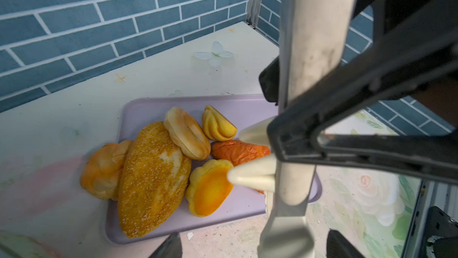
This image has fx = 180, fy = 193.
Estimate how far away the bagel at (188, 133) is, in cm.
31.4
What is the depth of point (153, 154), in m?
0.27
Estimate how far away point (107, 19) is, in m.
0.39
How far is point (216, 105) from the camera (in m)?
0.45
